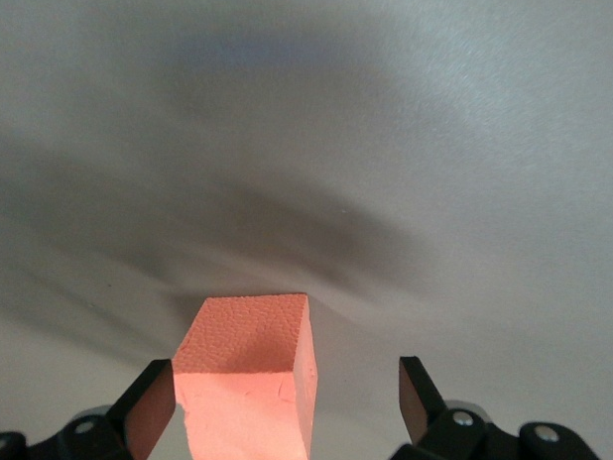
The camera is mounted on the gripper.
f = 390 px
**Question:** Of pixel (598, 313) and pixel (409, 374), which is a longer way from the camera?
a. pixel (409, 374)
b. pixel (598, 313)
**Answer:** b

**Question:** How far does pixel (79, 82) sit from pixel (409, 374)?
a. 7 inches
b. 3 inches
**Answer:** a

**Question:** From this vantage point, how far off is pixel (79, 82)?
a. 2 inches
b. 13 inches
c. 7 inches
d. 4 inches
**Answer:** c

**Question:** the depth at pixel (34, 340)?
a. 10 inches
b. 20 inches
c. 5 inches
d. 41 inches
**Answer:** a

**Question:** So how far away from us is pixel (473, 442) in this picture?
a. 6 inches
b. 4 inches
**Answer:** b

